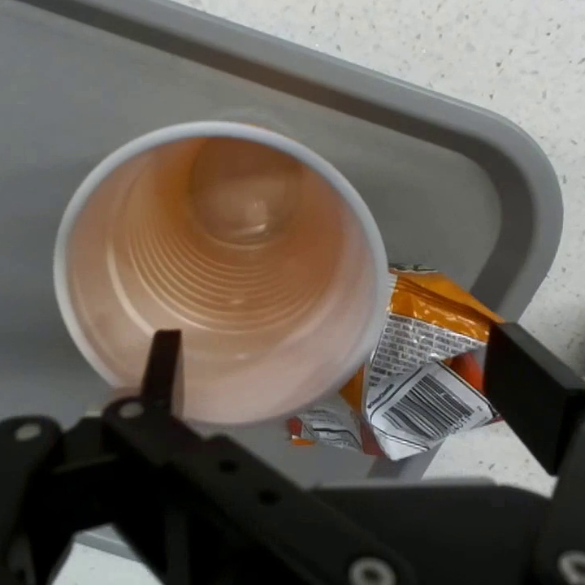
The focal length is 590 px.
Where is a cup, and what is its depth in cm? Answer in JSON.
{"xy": [220, 244], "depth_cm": 27.9}
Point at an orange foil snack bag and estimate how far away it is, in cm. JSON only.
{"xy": [411, 400], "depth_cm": 25.5}
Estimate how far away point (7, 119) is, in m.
0.273
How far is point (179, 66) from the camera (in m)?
0.255
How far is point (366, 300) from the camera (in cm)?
17.2
